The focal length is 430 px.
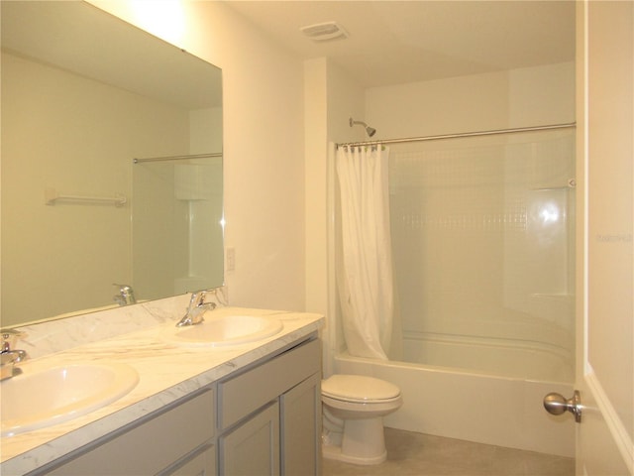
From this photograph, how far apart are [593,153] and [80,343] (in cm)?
153

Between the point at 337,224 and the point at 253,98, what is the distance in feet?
3.46

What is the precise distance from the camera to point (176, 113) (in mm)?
1933

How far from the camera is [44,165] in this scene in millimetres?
1340

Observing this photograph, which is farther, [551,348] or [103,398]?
[551,348]

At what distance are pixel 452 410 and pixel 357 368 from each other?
636 millimetres

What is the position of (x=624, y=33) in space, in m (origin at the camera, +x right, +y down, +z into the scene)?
(0.41, -0.27, 0.57)

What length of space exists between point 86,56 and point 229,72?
83cm

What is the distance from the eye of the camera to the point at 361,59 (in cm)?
302

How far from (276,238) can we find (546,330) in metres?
2.07

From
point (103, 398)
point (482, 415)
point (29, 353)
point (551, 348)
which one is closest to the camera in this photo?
point (103, 398)

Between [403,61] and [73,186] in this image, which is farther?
[403,61]

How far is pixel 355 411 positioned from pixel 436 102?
252 centimetres

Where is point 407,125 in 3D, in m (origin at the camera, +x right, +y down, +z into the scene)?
(0.77, -0.95, 3.65)

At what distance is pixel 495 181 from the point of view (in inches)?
130

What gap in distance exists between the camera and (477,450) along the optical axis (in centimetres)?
247

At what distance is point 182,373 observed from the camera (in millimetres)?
1154

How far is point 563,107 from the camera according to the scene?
3170 mm

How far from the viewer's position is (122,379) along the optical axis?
107 centimetres

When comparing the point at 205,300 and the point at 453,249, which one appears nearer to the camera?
the point at 205,300

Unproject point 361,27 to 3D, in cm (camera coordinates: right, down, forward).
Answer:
(26, -123, 250)

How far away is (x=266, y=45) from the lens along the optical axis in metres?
2.57

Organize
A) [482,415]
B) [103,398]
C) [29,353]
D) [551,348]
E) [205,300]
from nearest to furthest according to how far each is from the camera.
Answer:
[103,398]
[29,353]
[205,300]
[482,415]
[551,348]
